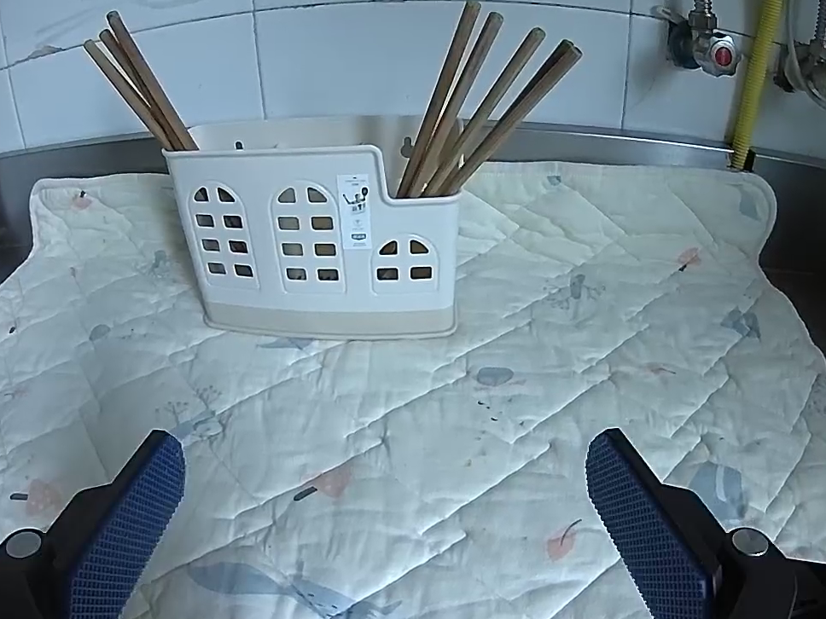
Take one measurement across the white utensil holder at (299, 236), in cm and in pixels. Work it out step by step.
True size ~ 15.8 cm
Edge pixels: (309, 118), (318, 338)
Size in the image = sqrt((318 - 309)**2 + (338 - 118)**2) = 220 px
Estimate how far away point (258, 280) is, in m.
0.36
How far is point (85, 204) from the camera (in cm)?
50.5
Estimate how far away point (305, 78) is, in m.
0.45
